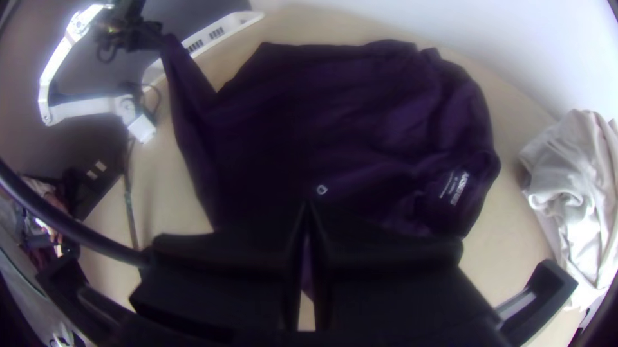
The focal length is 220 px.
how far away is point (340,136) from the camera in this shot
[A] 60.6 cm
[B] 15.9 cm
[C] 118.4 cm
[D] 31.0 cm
[D] 31.0 cm
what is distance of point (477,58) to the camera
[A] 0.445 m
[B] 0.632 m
[A] 0.445 m
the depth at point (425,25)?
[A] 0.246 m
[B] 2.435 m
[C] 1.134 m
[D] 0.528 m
[D] 0.528 m
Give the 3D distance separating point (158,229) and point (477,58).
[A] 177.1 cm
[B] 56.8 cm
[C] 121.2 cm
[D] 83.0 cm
[D] 83.0 cm
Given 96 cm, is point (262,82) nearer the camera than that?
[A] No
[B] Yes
[B] Yes
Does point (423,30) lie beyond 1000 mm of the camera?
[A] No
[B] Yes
[A] No
